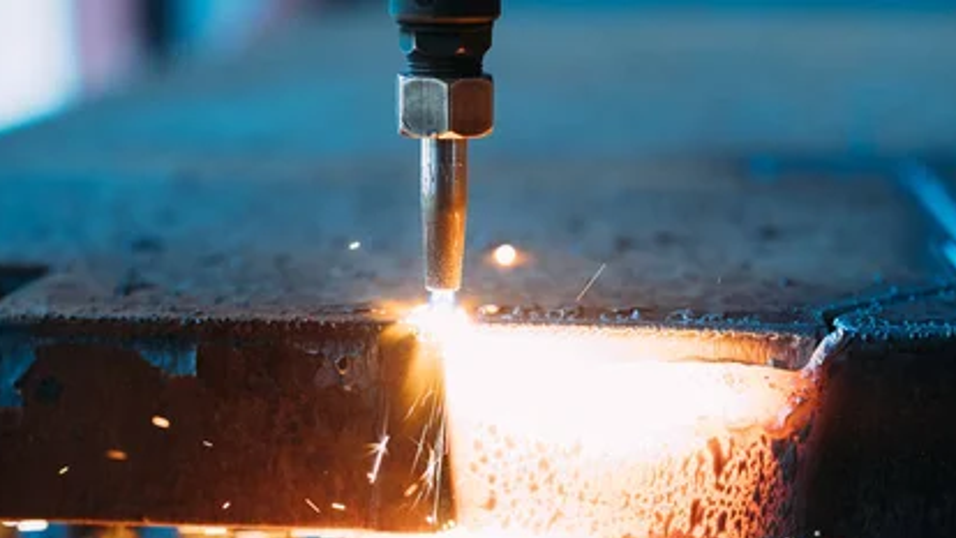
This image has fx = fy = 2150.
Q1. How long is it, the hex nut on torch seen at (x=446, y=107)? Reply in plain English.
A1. In the real world, the longest dimension of the hex nut on torch seen at (x=446, y=107) is about 2.9 cm.

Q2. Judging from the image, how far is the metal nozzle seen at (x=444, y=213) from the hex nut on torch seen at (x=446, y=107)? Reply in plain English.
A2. The direct distance between the metal nozzle seen at (x=444, y=213) and the hex nut on torch seen at (x=446, y=107) works out to 3.8 cm.

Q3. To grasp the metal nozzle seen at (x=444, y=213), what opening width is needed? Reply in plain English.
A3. The span of the metal nozzle seen at (x=444, y=213) from edge to edge is 1.3 cm.

